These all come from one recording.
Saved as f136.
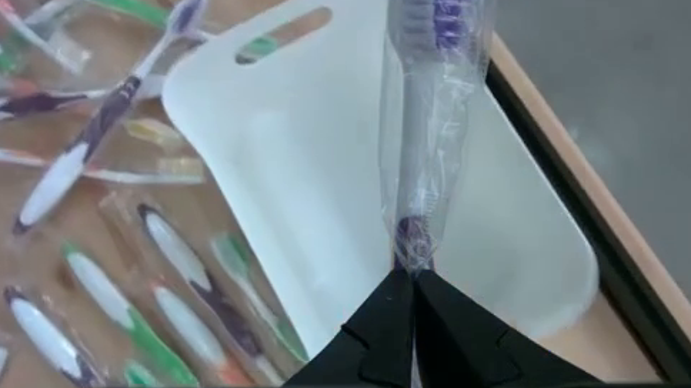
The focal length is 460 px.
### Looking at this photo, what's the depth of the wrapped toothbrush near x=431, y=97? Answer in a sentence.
The wrapped toothbrush near x=431, y=97 lies at roughly 0.109 m from the camera.

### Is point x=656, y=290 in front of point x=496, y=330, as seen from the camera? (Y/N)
N.

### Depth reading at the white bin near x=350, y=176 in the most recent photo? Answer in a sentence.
The distance from the camera to the white bin near x=350, y=176 in the most recent photo comes out to 0.276 m.

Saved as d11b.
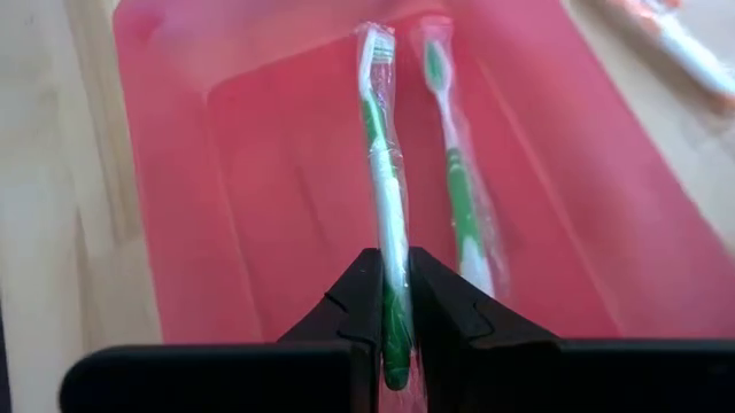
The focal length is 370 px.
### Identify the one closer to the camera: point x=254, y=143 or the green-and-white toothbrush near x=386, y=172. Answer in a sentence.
Between point x=254, y=143 and the green-and-white toothbrush near x=386, y=172, the one closer to the camera is the green-and-white toothbrush near x=386, y=172.

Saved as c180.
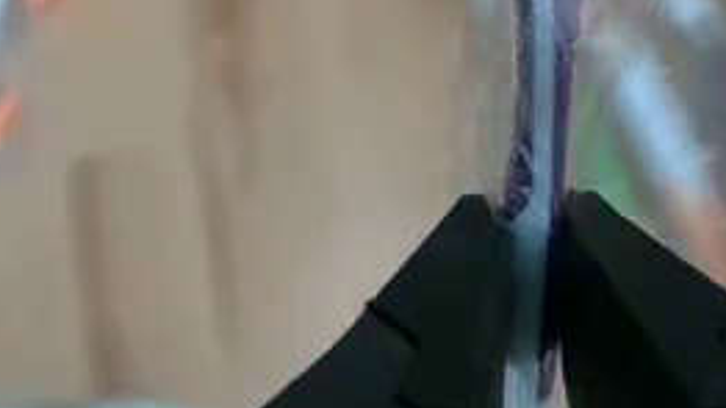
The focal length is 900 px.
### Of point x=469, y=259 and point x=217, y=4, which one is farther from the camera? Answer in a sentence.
When point x=217, y=4 and point x=469, y=259 are compared by camera distance, the farther is point x=217, y=4.

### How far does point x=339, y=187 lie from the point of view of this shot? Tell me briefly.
Point x=339, y=187 has a depth from the camera of 0.274 m.

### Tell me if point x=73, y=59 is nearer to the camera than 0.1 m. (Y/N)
N.

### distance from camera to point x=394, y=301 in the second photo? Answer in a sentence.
Point x=394, y=301 in the second photo has a depth from the camera of 0.091 m.

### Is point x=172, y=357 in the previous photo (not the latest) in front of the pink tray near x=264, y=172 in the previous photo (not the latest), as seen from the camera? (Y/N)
Y.

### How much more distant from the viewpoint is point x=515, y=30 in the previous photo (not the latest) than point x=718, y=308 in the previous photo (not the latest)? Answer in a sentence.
Point x=515, y=30 in the previous photo (not the latest) is more remote from the camera than point x=718, y=308 in the previous photo (not the latest) by 0.050 m.

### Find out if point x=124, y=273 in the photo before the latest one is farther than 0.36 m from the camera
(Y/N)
N.

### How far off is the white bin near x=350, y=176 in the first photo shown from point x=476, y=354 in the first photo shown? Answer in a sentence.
From point x=476, y=354 in the first photo shown to the white bin near x=350, y=176 in the first photo shown it is 0.214 m.

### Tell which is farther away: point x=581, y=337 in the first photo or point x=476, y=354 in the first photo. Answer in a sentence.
When point x=581, y=337 in the first photo and point x=476, y=354 in the first photo are compared by camera distance, the farther is point x=581, y=337 in the first photo.

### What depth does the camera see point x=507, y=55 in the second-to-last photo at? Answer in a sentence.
The range from the camera to point x=507, y=55 in the second-to-last photo is 0.213 m.

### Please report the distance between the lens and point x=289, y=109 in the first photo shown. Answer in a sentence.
Judging by eye, point x=289, y=109 in the first photo shown is 0.268 m from the camera.

